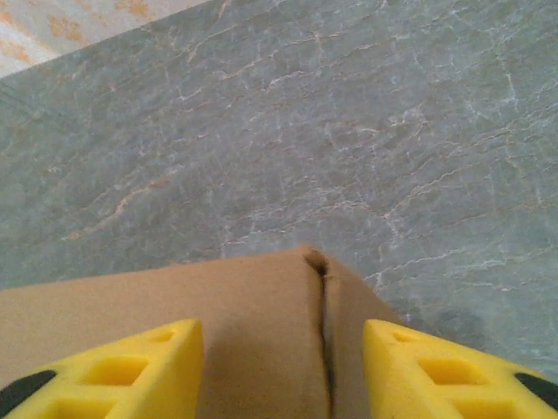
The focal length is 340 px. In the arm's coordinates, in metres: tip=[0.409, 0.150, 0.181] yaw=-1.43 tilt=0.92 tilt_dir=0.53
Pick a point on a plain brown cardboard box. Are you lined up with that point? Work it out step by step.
Plain brown cardboard box: pixel (282, 314)
Spot straight below the gripper: (291, 335)
Error right in the image ~ -0.004 m
Error up in the image ~ 0.006 m
Image right, in the arm's axes = (cos(yaw), sin(yaw)) = (cos(-1.43), sin(-1.43)) = (0.140, -0.990)
Image up, in the arm's axes = (-sin(yaw), cos(yaw)) = (0.990, 0.140)
Move = error right * image right + error up * image up = -0.004 * (0.140, -0.990) + 0.006 * (0.990, 0.140) = (0.005, 0.005) m
Goal = tip + move = (0.409, 0.150) + (0.005, 0.005) = (0.414, 0.155) m
Distance to move = sqrt(0.005**2 + 0.005**2) = 0.007 m
Lined up (within 0.02 m)? 0.007 < 0.02, so yes
